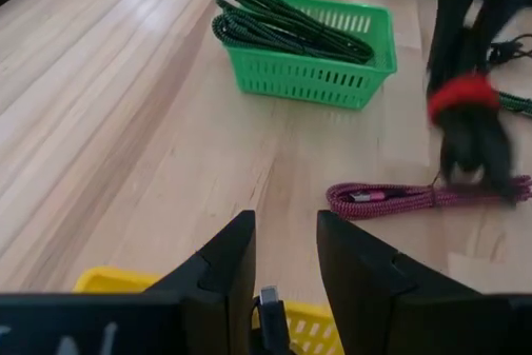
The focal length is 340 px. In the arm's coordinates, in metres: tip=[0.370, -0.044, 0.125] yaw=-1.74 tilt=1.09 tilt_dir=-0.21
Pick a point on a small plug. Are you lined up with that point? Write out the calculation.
Small plug: at (271, 308)
Going straight down, the gripper lands at: (270, 303)
Offset right in the image: about 0.000 m
Offset up in the image: about -0.002 m
Image right, in the arm's axes = (cos(yaw), sin(yaw)) = (cos(-1.74), sin(-1.74)) = (-0.168, -0.986)
Image up, in the arm's axes = (-sin(yaw), cos(yaw)) = (0.986, -0.168)
Move = offset right * image right + offset up * image up = 0.000 * (-0.168, -0.986) + (-0.002) * (0.986, -0.168) = (-0.002, 0.000) m
Goal = tip + move = (0.370, -0.044) + (-0.002, 0.000) = (0.368, -0.044) m
Length of the move = sqrt((-0.002)^2 + 0.000^2) = 0.002 m
Lined up (within 0.02 m)? 0.002 < 0.02, so yes
